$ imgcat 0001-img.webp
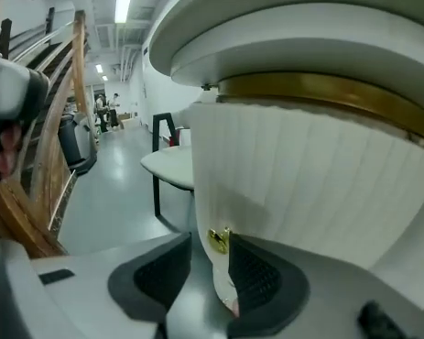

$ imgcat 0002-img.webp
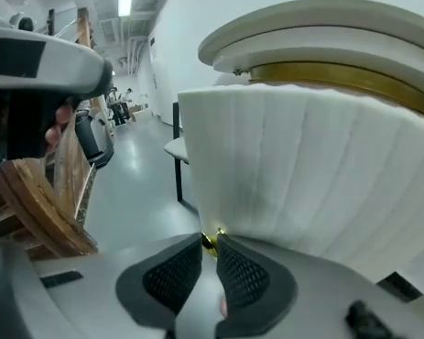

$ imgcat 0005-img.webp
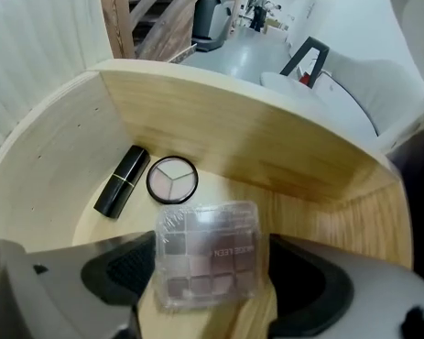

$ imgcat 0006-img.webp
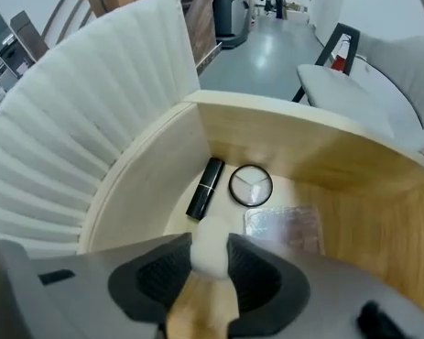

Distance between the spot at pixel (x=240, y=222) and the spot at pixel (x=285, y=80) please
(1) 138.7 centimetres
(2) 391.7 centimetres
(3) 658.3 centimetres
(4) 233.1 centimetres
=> (1) 138.7 centimetres
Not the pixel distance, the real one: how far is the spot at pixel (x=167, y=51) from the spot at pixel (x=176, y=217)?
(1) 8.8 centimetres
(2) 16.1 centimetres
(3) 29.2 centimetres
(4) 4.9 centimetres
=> (2) 16.1 centimetres
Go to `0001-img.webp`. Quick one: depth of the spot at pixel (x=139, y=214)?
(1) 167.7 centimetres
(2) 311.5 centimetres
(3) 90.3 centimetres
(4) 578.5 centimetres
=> (3) 90.3 centimetres
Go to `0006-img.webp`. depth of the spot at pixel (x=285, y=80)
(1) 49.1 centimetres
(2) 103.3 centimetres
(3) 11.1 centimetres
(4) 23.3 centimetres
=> (2) 103.3 centimetres
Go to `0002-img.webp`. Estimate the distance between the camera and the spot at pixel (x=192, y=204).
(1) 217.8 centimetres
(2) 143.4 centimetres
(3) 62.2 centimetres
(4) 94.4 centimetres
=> (4) 94.4 centimetres
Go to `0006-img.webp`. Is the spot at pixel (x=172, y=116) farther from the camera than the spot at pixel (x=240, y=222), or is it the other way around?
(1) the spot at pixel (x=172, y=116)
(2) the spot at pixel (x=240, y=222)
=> (2) the spot at pixel (x=240, y=222)
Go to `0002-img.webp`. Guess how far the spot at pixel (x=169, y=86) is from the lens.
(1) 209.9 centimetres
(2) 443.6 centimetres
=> (1) 209.9 centimetres
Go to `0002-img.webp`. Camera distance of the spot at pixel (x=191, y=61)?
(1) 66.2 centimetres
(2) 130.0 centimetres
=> (2) 130.0 centimetres
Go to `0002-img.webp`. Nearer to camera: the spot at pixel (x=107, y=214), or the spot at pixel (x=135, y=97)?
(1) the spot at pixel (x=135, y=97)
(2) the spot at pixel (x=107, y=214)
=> (2) the spot at pixel (x=107, y=214)
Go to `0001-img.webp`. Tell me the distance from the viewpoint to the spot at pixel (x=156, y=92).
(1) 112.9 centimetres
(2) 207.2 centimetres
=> (2) 207.2 centimetres
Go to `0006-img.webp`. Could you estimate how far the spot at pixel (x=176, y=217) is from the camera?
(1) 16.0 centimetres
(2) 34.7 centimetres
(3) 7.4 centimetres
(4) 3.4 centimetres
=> (1) 16.0 centimetres
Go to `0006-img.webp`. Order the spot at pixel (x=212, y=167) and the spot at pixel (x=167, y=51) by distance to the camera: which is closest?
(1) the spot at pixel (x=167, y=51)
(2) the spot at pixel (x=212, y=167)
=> (1) the spot at pixel (x=167, y=51)
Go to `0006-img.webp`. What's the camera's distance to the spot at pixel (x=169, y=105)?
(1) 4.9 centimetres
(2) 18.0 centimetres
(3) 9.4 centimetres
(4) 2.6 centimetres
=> (3) 9.4 centimetres
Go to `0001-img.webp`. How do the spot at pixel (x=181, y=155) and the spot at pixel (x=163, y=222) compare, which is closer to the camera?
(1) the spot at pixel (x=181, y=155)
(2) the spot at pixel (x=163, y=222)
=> (1) the spot at pixel (x=181, y=155)
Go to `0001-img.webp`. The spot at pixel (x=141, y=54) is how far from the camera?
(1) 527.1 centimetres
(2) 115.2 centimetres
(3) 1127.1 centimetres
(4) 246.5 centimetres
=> (4) 246.5 centimetres
